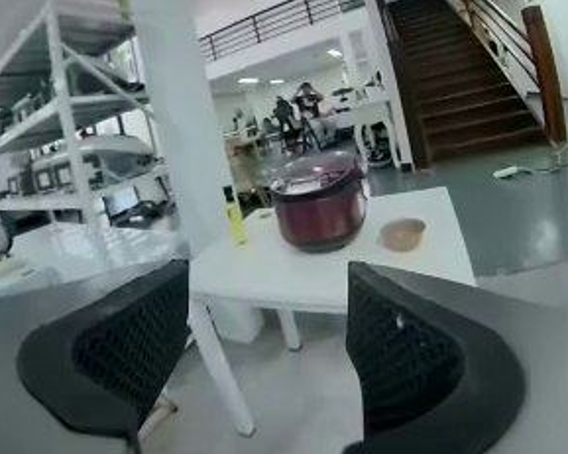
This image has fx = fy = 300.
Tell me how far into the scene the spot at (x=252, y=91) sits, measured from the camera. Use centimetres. 726.4 centimetres
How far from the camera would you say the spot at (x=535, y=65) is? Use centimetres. 201.5 centimetres
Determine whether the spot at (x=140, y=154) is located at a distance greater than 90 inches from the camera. no
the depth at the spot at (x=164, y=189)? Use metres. 4.521 metres
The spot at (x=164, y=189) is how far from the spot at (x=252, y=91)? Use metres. 4.231 metres
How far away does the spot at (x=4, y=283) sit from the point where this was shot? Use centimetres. 126.9 centimetres
